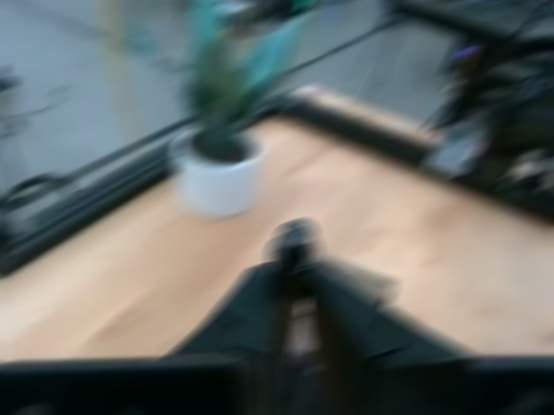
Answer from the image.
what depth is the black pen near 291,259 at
Its depth is about 9.5 cm.
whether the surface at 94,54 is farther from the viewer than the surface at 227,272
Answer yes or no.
Yes
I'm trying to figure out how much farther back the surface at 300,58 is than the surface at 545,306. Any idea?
327.0 cm behind.
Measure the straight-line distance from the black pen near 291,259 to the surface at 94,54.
About 361.2 cm, straight-line.
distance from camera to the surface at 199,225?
It's roughly 43.2 cm from the lens.
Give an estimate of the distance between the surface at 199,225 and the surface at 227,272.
approx 7.7 cm
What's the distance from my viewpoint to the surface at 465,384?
It's about 3.8 cm away.
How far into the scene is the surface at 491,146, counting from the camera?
The depth is 55.3 cm.
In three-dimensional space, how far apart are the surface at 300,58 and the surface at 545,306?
~363.0 cm
